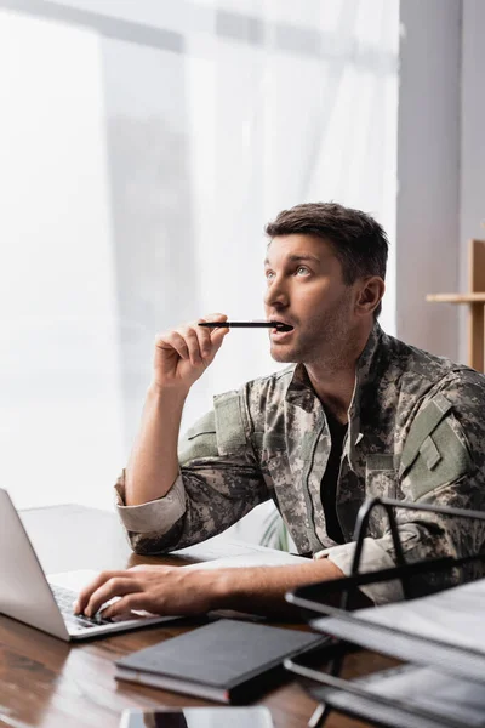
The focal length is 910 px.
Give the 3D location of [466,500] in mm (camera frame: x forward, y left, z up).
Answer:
(1290, -315, -192)

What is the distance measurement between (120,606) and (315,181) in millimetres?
2435

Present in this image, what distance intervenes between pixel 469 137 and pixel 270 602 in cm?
307

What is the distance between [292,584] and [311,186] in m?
2.35

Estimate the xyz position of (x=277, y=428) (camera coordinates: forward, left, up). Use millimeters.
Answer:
(1694, -64, -120)

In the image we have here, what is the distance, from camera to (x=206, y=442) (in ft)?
5.57

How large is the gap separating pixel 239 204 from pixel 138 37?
622 millimetres

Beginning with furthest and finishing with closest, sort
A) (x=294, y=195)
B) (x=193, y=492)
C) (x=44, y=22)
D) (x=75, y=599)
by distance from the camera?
(x=294, y=195), (x=44, y=22), (x=193, y=492), (x=75, y=599)

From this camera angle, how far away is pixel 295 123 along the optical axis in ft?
10.6

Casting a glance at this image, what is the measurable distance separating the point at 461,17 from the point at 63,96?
72.3 inches

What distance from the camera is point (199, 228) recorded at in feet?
9.97

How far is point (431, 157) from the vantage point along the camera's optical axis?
12.1 feet

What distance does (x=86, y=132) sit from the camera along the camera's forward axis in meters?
2.79

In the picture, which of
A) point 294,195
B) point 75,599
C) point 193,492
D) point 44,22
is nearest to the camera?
point 75,599

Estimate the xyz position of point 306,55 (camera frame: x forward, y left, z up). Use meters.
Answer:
(3.27, -0.23, 1.10)

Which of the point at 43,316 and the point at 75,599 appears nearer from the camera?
the point at 75,599

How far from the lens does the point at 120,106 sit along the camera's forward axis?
2.85 metres

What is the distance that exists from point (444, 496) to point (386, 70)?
2570 mm

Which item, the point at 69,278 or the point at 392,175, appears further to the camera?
the point at 392,175

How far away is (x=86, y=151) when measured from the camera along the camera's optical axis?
2.80 m

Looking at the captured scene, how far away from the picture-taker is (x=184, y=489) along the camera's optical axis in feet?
5.22

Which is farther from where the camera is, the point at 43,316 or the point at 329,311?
the point at 43,316

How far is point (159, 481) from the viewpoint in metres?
1.53
